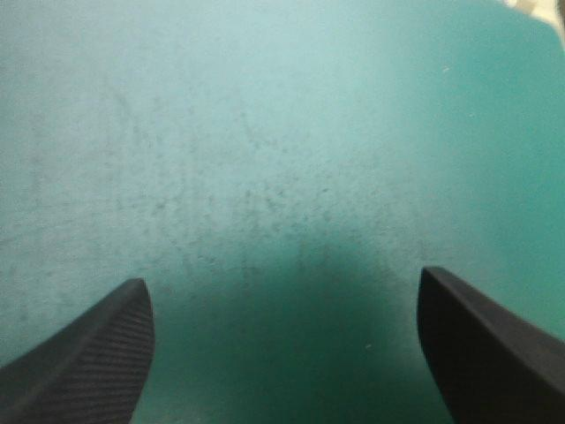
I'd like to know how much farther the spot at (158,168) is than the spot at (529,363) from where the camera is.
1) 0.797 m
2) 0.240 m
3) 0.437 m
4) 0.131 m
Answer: 2
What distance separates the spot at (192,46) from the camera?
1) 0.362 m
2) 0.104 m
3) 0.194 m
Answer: 1
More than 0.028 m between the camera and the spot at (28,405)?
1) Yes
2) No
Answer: 1
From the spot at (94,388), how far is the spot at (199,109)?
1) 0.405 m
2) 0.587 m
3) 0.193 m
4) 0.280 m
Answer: 4
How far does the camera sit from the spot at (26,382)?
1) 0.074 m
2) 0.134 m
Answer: 1
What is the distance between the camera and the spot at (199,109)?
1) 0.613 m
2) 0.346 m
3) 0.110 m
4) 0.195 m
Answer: 2
